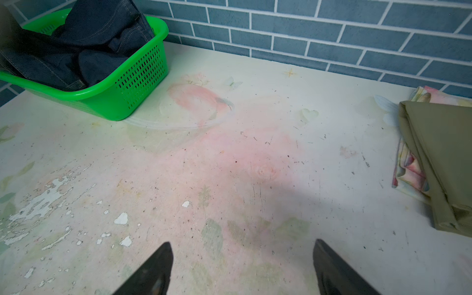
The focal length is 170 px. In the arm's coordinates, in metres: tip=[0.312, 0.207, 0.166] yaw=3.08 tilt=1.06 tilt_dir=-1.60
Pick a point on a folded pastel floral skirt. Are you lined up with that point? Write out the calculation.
Folded pastel floral skirt: pixel (408, 173)
Going straight down, the gripper lands at: (245, 263)
Gap right in the picture ≈ 0.259 m
Gap up in the picture ≈ 0.108 m
Picture right, in the arm's axes = (cos(yaw), sin(yaw)) = (cos(3.08), sin(3.08)) = (-0.998, 0.062)
Picture up, in the arm's axes = (-sin(yaw), cos(yaw)) = (-0.062, -0.998)
Move = gap right * picture right + gap up * picture up = 0.259 * (-0.998, 0.062) + 0.108 * (-0.062, -0.998) = (-0.265, -0.092) m
Goal = tip + move = (0.312, 0.207) + (-0.265, -0.092) = (0.047, 0.115) m
Length of the move = sqrt((-0.265)^2 + (-0.092)^2) = 0.281 m
Lined up (within 0.02 m)? 0.281 >= 0.02, so no
